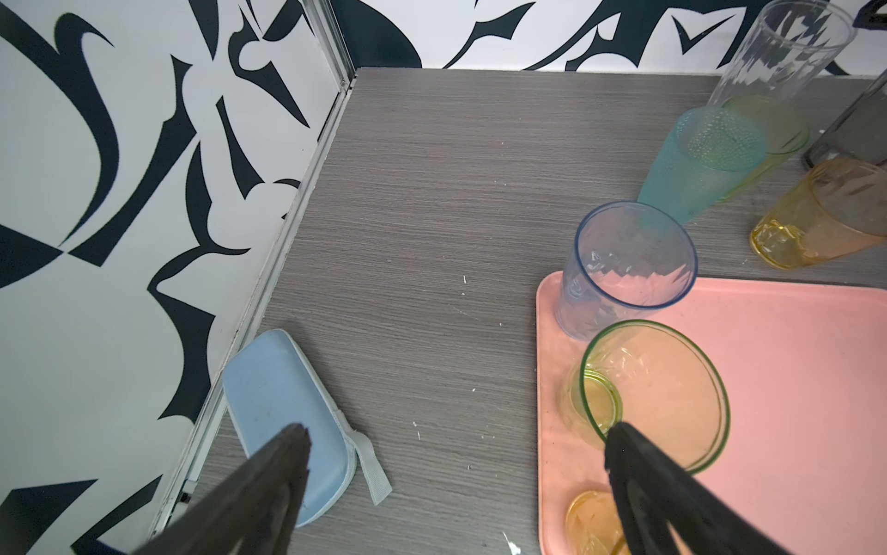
sideways offset of the salmon-pink tray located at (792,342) from fingertips	Right 14 inches
forward distance from the fingertips along the gripper's axis to the salmon-pink tray	7 inches
